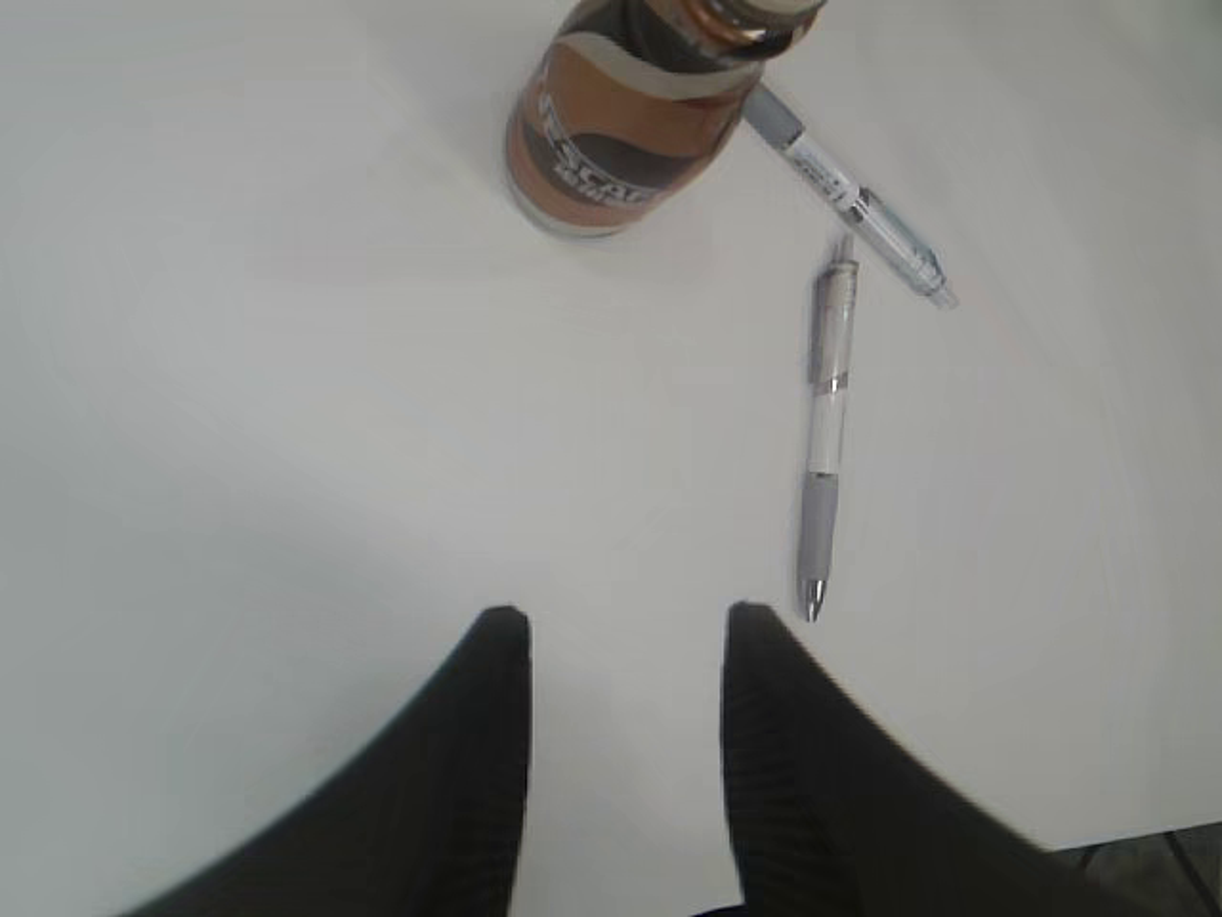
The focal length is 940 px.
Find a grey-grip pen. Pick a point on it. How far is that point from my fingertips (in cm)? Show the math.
Where the fingertips would meet: at (628, 674), depth ≈ 12.0 cm
Grey-grip pen: at (837, 281), depth ≈ 37.3 cm
Forward = object depth - fingertip depth = 37.3 - 12.0 = 25.3 cm
Right of the fingertips ≈ 8.7 cm
Down from the fingertips ≈ -8.9 cm
Straight-line distance = √(forward² + right² + down²) = √(25.3² + 8.7² + (-8.9)²) = 28.2 cm
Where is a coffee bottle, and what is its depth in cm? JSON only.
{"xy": [631, 106], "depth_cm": 24.3}
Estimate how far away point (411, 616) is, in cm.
31.2
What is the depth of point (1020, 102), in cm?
40.9
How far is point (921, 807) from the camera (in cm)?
7.5
